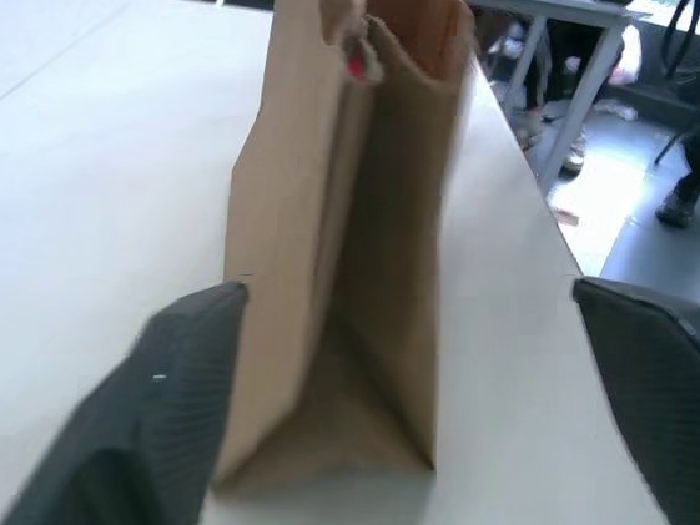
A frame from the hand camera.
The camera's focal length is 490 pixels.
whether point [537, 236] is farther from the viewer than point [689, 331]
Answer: Yep
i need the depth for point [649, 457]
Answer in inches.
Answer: Around 3.0 inches
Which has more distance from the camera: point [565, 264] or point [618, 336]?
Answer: Point [565, 264]
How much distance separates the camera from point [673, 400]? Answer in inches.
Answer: Around 2.8 inches
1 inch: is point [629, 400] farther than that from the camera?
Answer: Yep
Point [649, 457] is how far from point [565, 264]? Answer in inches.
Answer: Around 9.8 inches
